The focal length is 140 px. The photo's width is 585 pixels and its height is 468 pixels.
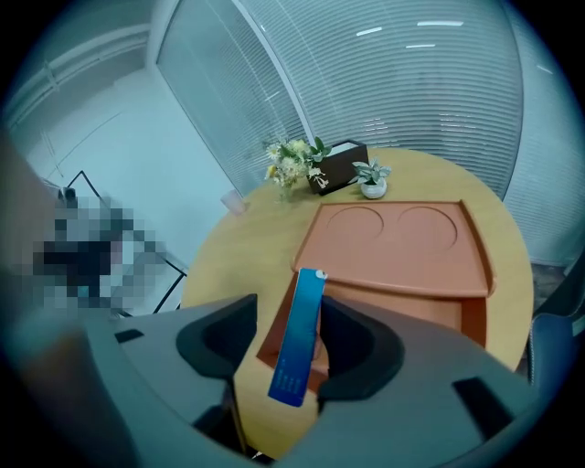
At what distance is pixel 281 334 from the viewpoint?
0.525 feet

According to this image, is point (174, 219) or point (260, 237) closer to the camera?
point (260, 237)

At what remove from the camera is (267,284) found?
10.52 inches

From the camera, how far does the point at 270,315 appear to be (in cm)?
21.7

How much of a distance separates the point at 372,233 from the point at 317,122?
2.389 feet

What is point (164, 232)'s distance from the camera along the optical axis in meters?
1.151

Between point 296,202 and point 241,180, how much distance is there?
113.5 centimetres

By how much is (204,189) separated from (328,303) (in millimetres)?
1648

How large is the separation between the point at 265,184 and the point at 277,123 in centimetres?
40.4

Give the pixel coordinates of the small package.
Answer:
[299, 348]

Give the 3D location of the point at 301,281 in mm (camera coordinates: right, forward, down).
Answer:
(7, 95, 36)

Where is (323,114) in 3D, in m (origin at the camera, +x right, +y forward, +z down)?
(0.159, 0.570, -0.592)

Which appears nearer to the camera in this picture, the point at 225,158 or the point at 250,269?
the point at 250,269

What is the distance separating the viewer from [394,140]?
1.604 ft

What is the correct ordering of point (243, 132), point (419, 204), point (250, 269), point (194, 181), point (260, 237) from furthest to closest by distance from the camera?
point (194, 181), point (243, 132), point (260, 237), point (250, 269), point (419, 204)

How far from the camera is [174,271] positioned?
1.207m

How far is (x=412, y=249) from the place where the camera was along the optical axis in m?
0.132

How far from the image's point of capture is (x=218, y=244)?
0.480 meters
